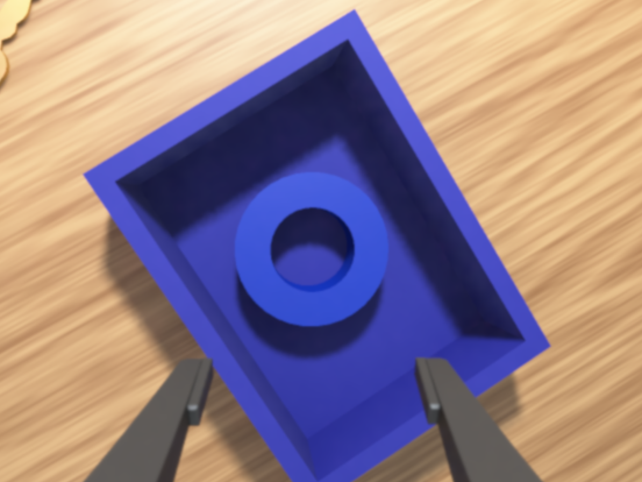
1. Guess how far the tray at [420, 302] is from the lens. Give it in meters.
0.249
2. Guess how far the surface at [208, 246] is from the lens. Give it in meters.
0.238
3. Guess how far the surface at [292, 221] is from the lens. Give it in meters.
0.241
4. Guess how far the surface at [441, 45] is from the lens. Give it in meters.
0.247
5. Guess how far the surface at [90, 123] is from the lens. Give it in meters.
0.233
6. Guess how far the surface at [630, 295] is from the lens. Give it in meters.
0.264
